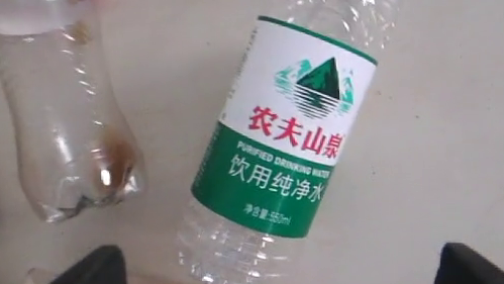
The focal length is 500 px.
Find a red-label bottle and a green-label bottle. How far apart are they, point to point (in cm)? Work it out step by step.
Red-label bottle: at (57, 88), depth ≈ 30.4 cm
Green-label bottle: at (291, 128), depth ≈ 21.6 cm
Offset across the image ≈ 14.3 cm
Depth offset = 30.4 − 21.6 = 8.8 cm
Total distance = √(offset across the image² + depth offset²) = √(14.3² + 8.8²) = 16.8 cm
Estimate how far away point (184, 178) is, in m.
0.29
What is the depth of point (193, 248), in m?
0.24
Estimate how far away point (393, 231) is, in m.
0.26
